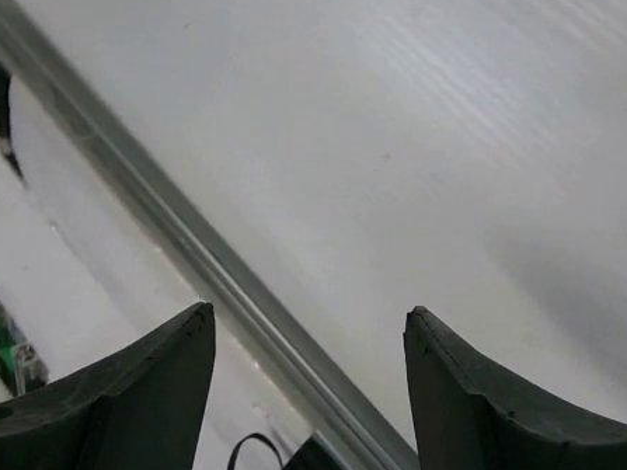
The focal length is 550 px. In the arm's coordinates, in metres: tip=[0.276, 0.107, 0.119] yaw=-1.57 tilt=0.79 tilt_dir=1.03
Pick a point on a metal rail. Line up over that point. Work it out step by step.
Metal rail: pixel (368, 446)
Spot straight below the gripper: (492, 197)
Gap right in the picture ≈ -0.059 m
Gap up in the picture ≈ -0.190 m
Picture right, in the arm's axes = (cos(yaw), sin(yaw)) = (cos(-1.57), sin(-1.57)) = (0.001, -1.000)
Picture up, in the arm's axes = (-sin(yaw), cos(yaw)) = (1.000, 0.001)
Move = gap right × picture right + gap up × picture up = -0.059 × (0.001, -1.000) + (-0.190) × (1.000, 0.001) = (-0.190, 0.059) m
Goal = tip + move = (0.276, 0.107) + (-0.190, 0.059) = (0.086, 0.166) m
Distance to move = √((-0.190)² + 0.059²) = 0.199 m
Lined up already (within 0.02 m)? 0.199 ≥ 0.02, so no
